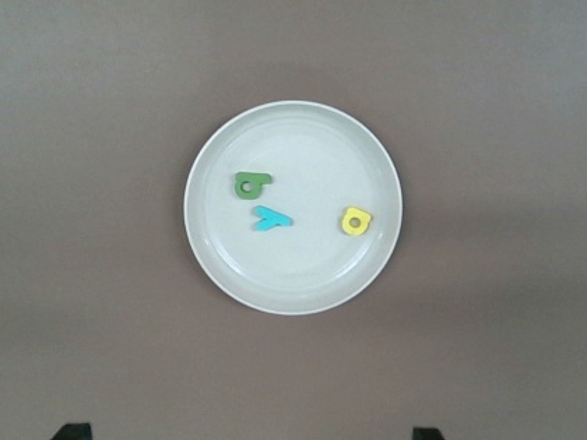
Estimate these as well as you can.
What's the distance to the point at (60,328) from the camera position? Measure in millimetres. Roughly is fine.

536 millimetres

Tell me how far into the scene the point at (17,81) sits, measured from the camera. Measure in millimetres. Roughly is fine.

487 millimetres

Say whether the point at (30,37) is located less than 300 millimetres from the camera that shot this.

No

Is the point at (418,161) out past 250 millimetres from the camera?

Yes

How far does the camera sit from the point at (559,267)? Measure in millimetres. Roughly is fine.

537 millimetres

